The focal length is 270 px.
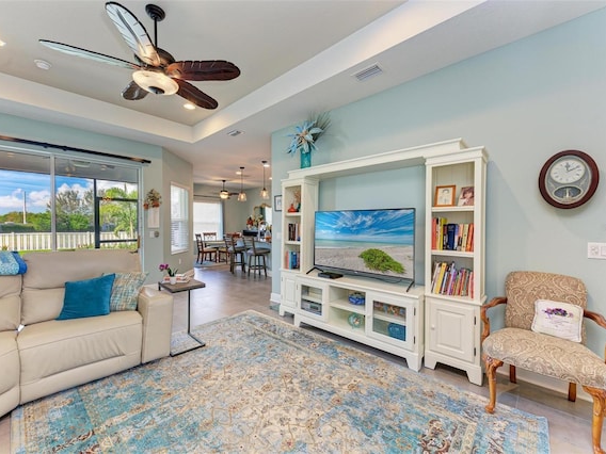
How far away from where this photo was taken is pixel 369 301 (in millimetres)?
2739

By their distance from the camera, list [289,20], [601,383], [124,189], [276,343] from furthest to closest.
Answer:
[124,189] > [276,343] > [289,20] > [601,383]

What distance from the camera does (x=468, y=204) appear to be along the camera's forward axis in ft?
7.83

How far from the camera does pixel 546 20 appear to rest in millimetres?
2100

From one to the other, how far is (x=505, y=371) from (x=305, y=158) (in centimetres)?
302

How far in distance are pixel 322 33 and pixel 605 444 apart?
3646mm

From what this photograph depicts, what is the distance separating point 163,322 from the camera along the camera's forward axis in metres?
2.45

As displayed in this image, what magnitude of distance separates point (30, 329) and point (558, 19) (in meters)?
4.70

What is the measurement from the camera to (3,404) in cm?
170

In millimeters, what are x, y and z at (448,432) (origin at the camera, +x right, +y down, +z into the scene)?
(903, 1275, 1681)

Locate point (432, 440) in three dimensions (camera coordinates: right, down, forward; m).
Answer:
(0.77, 1.28, 1.61)

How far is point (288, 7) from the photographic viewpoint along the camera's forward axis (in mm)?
2245

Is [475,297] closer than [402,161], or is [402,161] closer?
[475,297]

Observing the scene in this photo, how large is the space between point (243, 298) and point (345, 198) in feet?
8.41

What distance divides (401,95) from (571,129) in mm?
1471

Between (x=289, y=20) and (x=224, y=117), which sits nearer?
(x=289, y=20)

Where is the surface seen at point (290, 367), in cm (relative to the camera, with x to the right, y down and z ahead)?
(-11, 127, 242)

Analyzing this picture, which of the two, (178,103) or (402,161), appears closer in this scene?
(402,161)

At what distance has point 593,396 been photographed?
156 cm

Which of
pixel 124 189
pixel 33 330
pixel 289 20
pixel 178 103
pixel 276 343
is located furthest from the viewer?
pixel 124 189

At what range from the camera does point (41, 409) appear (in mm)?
1816

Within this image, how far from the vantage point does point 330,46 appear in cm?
275

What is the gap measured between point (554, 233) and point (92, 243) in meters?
6.09
